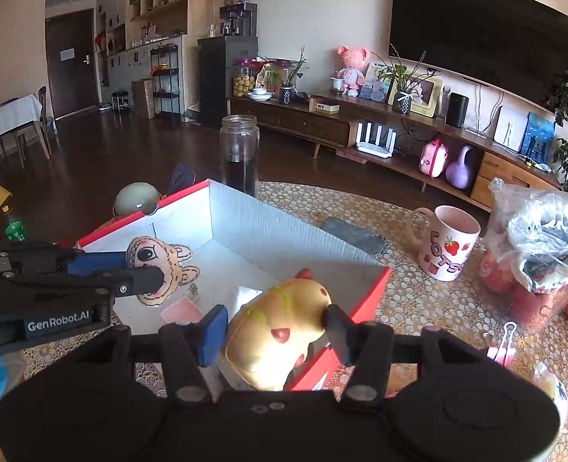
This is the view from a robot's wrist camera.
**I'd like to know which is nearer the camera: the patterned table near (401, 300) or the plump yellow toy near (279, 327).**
plump yellow toy

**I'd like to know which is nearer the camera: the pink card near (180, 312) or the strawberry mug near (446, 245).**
pink card

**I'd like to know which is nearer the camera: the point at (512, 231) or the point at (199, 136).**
point at (512, 231)

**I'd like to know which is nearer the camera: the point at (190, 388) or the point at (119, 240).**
point at (190, 388)

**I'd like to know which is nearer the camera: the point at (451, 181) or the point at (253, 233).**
point at (253, 233)

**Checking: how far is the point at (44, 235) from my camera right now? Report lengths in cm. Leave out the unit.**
126.4

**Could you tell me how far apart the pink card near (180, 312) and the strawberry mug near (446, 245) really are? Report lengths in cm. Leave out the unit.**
36.9

